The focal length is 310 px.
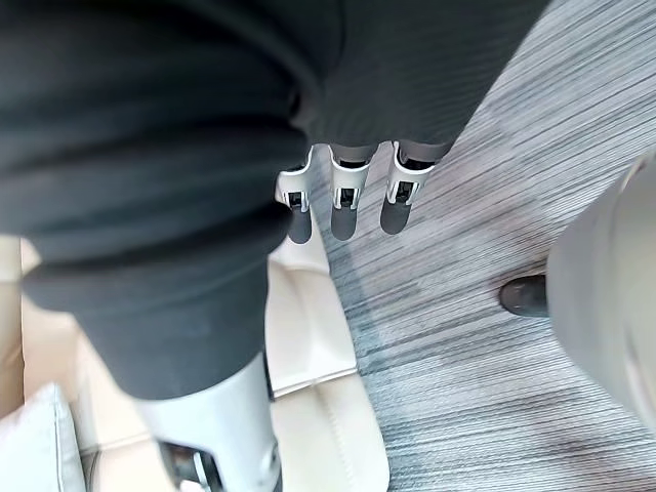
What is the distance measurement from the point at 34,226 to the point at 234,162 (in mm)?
30

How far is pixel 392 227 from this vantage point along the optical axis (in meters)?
0.184

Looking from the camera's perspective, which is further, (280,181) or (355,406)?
(355,406)

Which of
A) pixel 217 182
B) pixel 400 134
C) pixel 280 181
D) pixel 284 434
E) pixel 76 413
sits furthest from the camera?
pixel 76 413

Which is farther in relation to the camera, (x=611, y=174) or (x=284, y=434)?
(x=611, y=174)

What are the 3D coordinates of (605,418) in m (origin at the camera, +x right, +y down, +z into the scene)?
(0.437, 0.245, 0.465)

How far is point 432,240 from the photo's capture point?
600mm

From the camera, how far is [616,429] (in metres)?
0.456

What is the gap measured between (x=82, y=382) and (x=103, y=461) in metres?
0.114

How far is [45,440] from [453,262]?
26.33 inches

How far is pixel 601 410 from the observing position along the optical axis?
0.468 metres

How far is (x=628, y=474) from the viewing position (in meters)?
0.443

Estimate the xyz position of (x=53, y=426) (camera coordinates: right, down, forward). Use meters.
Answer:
(-0.349, 0.221, 0.400)

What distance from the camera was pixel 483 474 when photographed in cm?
54.6

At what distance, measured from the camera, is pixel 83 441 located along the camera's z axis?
1.421 ft

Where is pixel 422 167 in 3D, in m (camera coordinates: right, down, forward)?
(0.046, -0.040, 0.137)

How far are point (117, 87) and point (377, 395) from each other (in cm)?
69.0

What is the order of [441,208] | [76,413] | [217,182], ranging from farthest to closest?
[441,208] > [76,413] > [217,182]

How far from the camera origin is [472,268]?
0.563m

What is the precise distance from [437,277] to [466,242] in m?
0.083

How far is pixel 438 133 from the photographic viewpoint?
9.3cm

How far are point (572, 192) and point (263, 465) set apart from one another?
60.9 cm

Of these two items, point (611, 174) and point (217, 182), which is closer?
point (217, 182)
